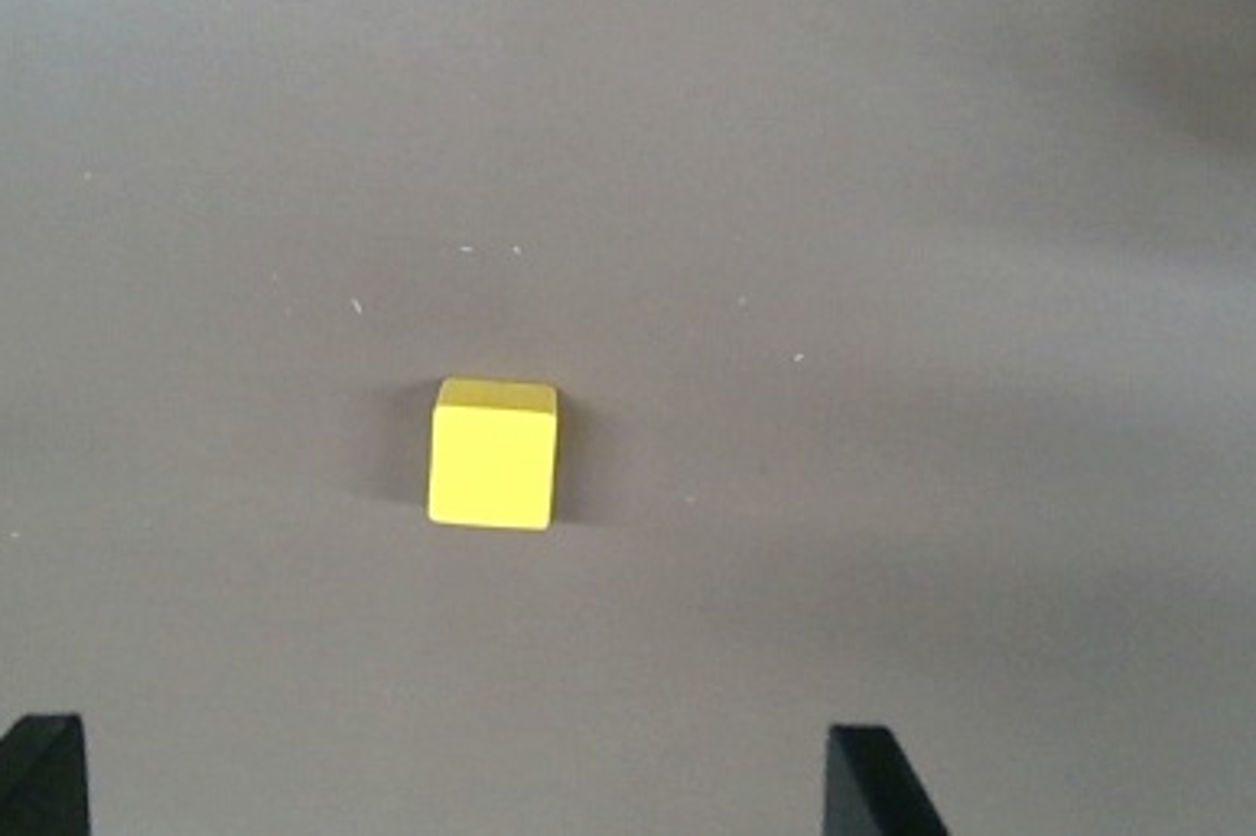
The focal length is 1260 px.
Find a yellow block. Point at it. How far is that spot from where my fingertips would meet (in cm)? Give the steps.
Where the fingertips would meet: pixel (468, 756), depth ≈ 16.4 cm
Yellow block: pixel (496, 424), depth ≈ 50.7 cm
Forward = object depth − fingertip depth = 50.7 − 16.4 = 34.3 cm
Right of the fingertips ≈ -1.1 cm
Down from the fingertips ≈ -0.9 cm
Total distance = √(forward² + right² + down²) = √(34.3² + (-1.1)² + (-0.9)²) = 34.3 cm
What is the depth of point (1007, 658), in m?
0.569
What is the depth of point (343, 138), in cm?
53.8
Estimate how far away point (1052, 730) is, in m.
0.575
